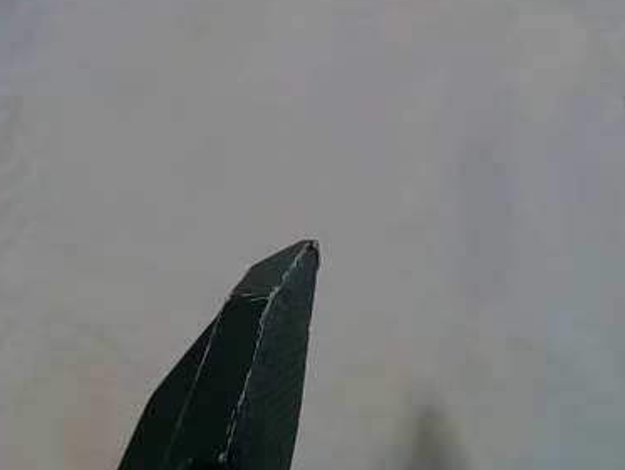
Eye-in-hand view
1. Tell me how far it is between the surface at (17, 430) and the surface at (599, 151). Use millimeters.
205 millimetres
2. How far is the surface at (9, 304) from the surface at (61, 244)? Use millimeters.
23 millimetres
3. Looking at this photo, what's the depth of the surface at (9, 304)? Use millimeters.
189 millimetres
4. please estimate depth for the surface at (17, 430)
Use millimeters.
166 millimetres
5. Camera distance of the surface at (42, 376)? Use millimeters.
175 millimetres
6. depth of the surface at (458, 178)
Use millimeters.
229 millimetres
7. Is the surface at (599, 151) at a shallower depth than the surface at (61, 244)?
nope
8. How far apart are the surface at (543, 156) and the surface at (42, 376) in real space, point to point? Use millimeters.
174 millimetres
